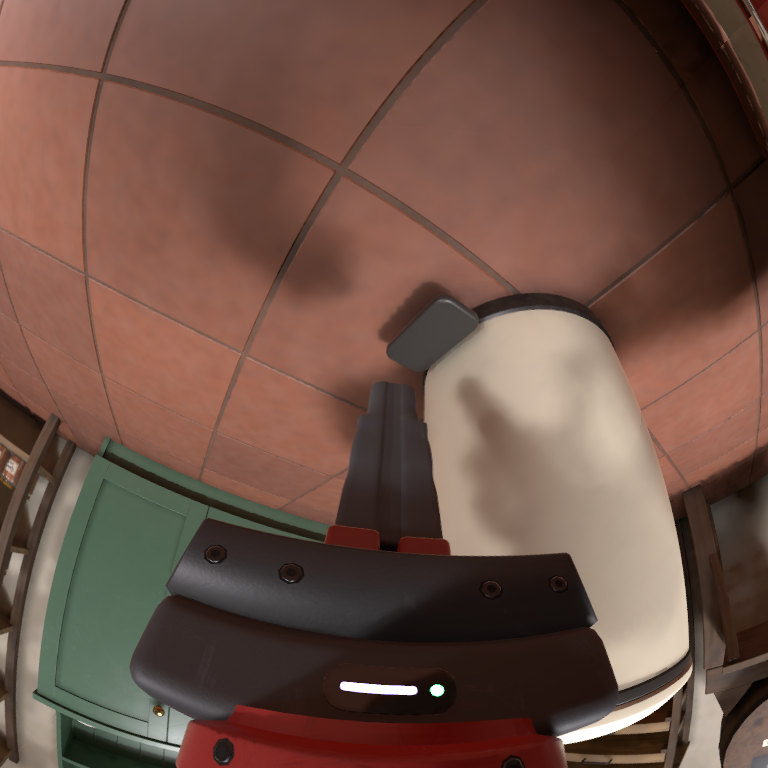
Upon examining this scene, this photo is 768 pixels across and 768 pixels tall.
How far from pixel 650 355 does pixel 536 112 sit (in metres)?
0.341

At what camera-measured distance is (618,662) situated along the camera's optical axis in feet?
0.327

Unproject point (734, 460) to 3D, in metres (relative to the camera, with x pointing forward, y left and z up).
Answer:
(0.578, -1.092, -0.238)

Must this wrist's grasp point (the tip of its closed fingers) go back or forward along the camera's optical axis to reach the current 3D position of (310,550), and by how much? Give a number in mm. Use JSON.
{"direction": "back", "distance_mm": 112}

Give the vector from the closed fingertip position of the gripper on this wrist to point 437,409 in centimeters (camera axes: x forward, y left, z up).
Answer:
(13.7, -4.6, -1.7)

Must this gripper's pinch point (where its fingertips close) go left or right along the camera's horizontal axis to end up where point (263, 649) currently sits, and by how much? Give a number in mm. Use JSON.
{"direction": "left", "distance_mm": 22}

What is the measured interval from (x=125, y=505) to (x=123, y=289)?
2.325ft

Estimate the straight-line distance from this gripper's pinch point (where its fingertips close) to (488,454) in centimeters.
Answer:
10.1

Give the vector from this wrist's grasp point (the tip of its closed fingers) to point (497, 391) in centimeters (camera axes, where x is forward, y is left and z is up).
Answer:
(8.2, -8.6, 0.1)

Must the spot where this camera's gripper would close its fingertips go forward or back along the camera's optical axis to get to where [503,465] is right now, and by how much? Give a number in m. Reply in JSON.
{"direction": "forward", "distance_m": 0.043}

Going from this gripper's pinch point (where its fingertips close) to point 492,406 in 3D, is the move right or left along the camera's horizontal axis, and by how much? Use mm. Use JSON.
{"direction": "right", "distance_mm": 80}

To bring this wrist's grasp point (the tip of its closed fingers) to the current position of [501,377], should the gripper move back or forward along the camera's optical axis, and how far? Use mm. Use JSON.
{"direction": "forward", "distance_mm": 87}

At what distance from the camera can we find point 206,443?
2.134 feet

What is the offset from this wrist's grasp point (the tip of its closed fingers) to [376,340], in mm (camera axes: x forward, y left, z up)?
(206, 13, 57)

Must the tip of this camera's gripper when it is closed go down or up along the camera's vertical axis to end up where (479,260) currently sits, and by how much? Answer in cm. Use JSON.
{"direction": "up", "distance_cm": 12.3}

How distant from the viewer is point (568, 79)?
13.9cm

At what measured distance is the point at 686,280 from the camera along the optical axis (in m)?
0.245

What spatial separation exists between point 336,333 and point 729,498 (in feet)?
6.042

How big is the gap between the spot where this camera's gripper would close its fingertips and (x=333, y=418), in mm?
357

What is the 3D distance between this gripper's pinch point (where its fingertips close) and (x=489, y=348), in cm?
14.9
